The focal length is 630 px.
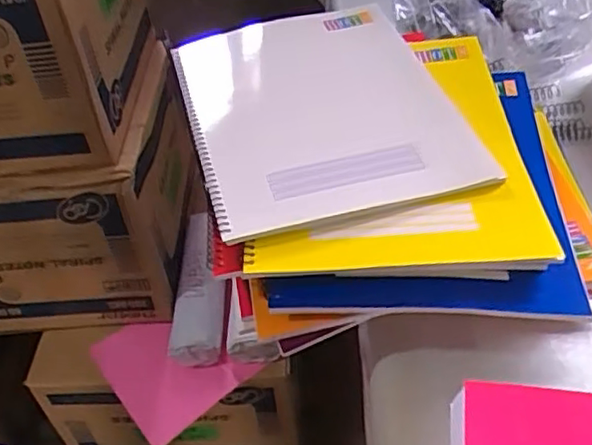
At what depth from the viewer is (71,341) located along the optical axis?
1005mm

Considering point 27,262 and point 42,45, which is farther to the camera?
point 27,262

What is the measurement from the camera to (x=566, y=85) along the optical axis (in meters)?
0.716

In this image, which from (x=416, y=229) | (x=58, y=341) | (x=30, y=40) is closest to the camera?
(x=416, y=229)

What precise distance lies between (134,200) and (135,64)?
0.897 feet

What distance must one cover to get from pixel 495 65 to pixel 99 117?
1.591 ft

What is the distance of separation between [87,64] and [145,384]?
471 millimetres

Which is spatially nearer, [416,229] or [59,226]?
[416,229]

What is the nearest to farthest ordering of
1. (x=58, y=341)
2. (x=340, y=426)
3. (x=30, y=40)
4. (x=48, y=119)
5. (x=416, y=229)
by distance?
(x=416, y=229) → (x=30, y=40) → (x=48, y=119) → (x=58, y=341) → (x=340, y=426)

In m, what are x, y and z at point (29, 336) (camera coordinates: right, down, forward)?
(-0.435, 0.185, 1.003)

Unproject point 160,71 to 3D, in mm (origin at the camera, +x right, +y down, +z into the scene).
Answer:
(-228, -253, 1042)

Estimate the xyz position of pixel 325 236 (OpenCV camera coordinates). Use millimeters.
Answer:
(20, 10, 421)

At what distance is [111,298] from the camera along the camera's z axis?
3.112ft

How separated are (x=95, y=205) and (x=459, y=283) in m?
0.566

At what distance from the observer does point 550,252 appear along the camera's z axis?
1.298 ft

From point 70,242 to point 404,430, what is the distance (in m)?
0.614

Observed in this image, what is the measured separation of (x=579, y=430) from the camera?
272 millimetres

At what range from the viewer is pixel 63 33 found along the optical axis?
2.295 ft

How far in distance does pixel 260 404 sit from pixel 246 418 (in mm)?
52

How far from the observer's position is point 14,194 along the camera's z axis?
824 mm

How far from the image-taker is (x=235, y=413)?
0.996 metres

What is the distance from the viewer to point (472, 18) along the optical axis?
0.593m
